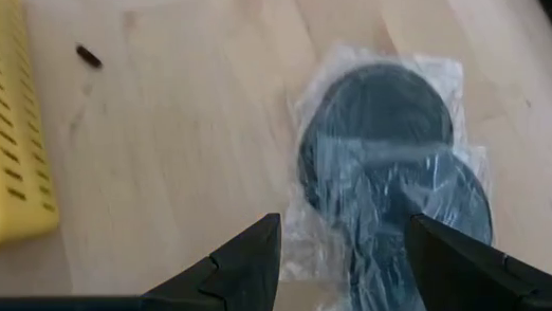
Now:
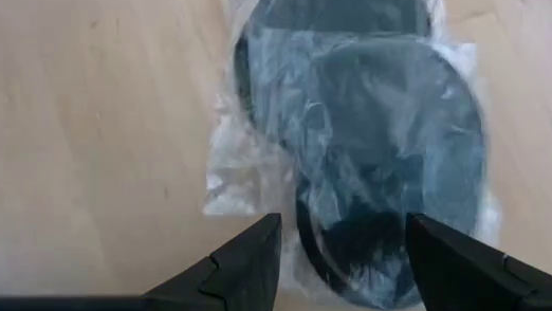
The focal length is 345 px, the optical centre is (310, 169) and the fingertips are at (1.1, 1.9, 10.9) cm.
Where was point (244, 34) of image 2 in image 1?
[308, 138]
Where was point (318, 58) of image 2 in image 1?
[365, 160]
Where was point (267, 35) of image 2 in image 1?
[326, 141]
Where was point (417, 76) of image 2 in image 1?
[441, 176]
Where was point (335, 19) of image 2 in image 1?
[379, 127]
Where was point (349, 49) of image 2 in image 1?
[389, 153]
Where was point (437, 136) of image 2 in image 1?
[457, 222]
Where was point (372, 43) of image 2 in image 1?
[407, 150]
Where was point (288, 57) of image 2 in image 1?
[342, 159]
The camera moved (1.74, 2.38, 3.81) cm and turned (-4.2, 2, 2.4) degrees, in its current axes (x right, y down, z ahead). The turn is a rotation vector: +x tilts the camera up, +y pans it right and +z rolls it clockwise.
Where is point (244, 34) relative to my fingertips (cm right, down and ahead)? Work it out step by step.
Match in image 1: (308, 138)
Lens distortion: small
Without the rotation = (308, 138) rotated by (4.2, -2, -2.4) degrees = (294, 113)
Disparity in y = 113 - 34 = 79 px
Pixels from centre = 113 - 169 = -56 px
Depth = (focal length * move down - pixels from centre * move ahead) / disparity = (345 * 2.38 - (-56) * 3.81) / 79 = (821.1 - (-213.36)) / 79 = 1034.46 / 79 = 13.1 cm
Right of the camera = (x - centre x) * depth / focal length = (244 - 310) * 13.1 / 345 = -2.5 cm
Down from the camera = (y - centre y) * depth / focal length = (34 - 169) * 13.1 / 345 = -5.1 cm
Offset = (right, down, depth) - fingertips = (-2.5, -5.1, 13.1) - (1.1, 1.9, 10.9) = (-3.6, -7.0, 2.2) cm
Between the fingers? no
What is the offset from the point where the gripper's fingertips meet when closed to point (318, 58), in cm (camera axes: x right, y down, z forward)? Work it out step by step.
Match in image 1: (365, 160)
Lens distortion: small
Without the rotation = (365, 160) rotated by (4.2, -2, -2.4) degrees = (352, 133)
Disparity in y = 133 - 58 = 75 px
Pixels from centre = 133 - 169 = -36 px
Depth = (focal length * move down - pixels from centre * move ahead) / disparity = (345 * 2.38 - (-36) * 3.81) / 75 = (821.1 - (-137.16)) / 75 = 958.26 / 75 = 12.8 cm
Right of the camera = (x - centre x) * depth / focal length = (318 - 310) * 12.8 / 345 = 0.3 cm
Down from the camera = (y - centre y) * depth / focal length = (58 - 169) * 12.8 / 345 = -4.1 cm
Offset = (right, down, depth) - fingertips = (0.3, -4.1, 12.8) - (1.1, 1.9, 10.9) = (-0.8, -6.0, 1.9) cm
Between the fingers? no
